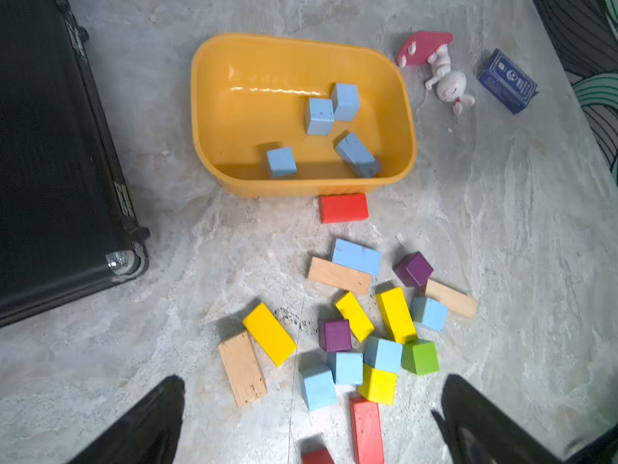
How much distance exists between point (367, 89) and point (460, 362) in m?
0.363

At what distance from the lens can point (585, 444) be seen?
13.59 inches

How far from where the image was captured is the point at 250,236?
309 millimetres

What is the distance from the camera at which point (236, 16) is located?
0.370m

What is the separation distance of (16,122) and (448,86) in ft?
1.625

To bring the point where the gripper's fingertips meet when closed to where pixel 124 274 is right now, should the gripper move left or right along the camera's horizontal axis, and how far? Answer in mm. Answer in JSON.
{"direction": "left", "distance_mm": 162}

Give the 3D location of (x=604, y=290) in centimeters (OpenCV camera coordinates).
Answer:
(47.5, 8.7, 40.9)

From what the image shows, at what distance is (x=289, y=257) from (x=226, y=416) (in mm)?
168

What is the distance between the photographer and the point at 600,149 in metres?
0.478

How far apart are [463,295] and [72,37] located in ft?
1.692

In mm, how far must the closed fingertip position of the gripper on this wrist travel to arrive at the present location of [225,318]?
215

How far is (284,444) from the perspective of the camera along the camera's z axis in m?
0.271

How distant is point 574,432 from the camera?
0.345m

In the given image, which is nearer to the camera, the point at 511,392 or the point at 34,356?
the point at 34,356

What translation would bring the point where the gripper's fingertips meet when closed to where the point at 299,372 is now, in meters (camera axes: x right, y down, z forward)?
(-0.012, 0.094, 0.194)

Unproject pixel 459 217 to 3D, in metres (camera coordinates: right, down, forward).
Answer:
(0.222, -0.020, 0.379)

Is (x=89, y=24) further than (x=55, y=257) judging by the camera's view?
Yes

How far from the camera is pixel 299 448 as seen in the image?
27.2cm

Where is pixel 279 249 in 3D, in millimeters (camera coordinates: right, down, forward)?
(-35, 21, 313)

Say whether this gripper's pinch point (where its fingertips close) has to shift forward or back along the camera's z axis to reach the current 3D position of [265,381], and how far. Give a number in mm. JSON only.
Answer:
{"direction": "forward", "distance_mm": 184}

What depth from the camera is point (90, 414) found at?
0.244 metres

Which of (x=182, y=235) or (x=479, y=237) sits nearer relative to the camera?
(x=182, y=235)

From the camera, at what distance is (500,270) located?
37.4cm

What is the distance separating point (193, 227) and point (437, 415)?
359 millimetres

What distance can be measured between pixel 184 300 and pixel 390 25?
0.491 meters

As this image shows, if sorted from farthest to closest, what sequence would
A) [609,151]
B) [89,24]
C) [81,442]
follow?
[609,151] → [89,24] → [81,442]

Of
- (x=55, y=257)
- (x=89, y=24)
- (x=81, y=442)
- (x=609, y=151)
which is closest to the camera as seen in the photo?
(x=55, y=257)
